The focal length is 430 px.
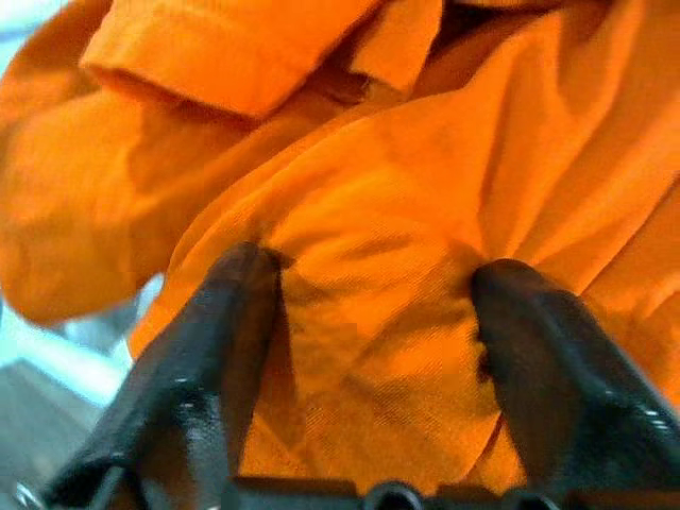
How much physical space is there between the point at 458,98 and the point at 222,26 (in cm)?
5.2

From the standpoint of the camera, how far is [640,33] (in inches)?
3.62

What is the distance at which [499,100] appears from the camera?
97 mm

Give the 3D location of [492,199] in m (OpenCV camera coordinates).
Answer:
(0.035, -0.012, 0.099)

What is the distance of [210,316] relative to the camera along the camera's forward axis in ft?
0.231

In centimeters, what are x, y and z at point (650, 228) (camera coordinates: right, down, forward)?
(6.9, -0.5, 9.4)

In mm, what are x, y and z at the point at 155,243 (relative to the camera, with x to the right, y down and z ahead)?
(-47, -2, 112)

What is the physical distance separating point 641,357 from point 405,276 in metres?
0.052

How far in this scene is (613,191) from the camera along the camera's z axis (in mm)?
93

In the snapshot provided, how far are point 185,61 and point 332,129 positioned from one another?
0.107 ft

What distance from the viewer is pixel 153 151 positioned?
0.351 feet

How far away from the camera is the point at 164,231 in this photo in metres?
0.110

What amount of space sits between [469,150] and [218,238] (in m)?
0.061

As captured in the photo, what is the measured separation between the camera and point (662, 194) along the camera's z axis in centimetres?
9.3

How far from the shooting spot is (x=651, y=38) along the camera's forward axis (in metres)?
0.091

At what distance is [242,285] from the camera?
0.261ft

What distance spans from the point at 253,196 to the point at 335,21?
41mm

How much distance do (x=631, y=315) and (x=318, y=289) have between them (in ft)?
0.220

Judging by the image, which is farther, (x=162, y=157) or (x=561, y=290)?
(x=162, y=157)
